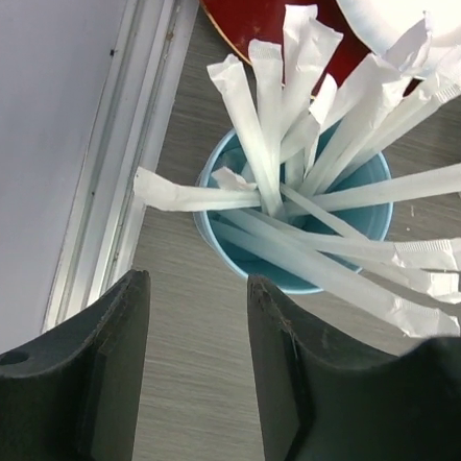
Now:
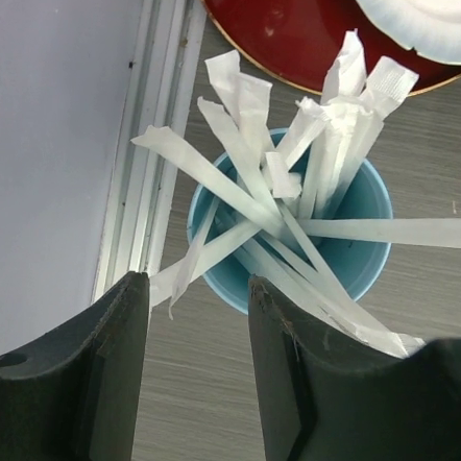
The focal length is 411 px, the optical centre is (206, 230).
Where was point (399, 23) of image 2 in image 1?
[378, 37]
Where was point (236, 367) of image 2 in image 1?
[206, 362]
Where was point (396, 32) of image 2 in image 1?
[374, 44]
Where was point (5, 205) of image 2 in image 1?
out of view
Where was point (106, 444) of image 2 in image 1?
on the gripper
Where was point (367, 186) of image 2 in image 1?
[367, 167]
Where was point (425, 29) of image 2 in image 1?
hidden
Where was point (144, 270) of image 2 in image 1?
[115, 260]
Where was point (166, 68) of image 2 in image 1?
[150, 58]
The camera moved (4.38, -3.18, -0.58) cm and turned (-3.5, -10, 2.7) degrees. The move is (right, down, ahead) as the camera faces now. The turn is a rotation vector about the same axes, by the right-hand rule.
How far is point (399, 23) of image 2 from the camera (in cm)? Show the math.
Match in image 1: (378, 37)
Lens distortion: small
Corrected for the turn = (378, 37) rotated by (3.5, 10, -2.7) degrees = (466, -26)
Disparity in x = 466 - 399 = 67 px
Pixels from centre = 466 - 206 = 260 px
Depth = (focal length · move right - pixels from centre · move ahead) / disparity = (411 · 4.38 - 260 · (-0.58)) / 67 = (1800.18 - (-150.8)) / 67 = 1950.98 / 67 = 29.1 cm
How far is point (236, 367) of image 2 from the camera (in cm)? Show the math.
Match in image 1: (206, 362)
Lens distortion: small
Corrected for the turn = (206, 362) rotated by (3.5, 10, -2.7) degrees = (284, 335)
Disparity in x = 284 - 236 = 48 px
Pixels from centre = 284 - 206 = 78 px
Depth = (focal length · move right - pixels from centre · move ahead) / disparity = (411 · 4.38 - 78 · (-0.58)) / 48 = (1800.18 - (-45.24)) / 48 = 1845.42 / 48 = 38.4 cm
